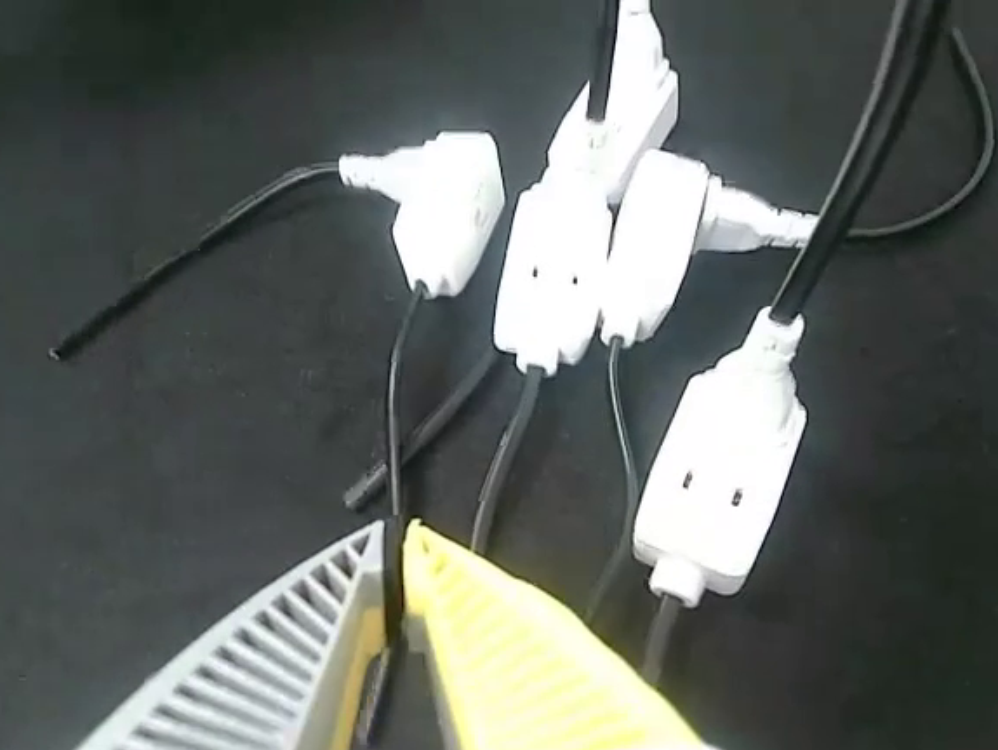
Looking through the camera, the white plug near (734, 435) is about 7.6 in away.
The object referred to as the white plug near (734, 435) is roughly 2.6 in long.
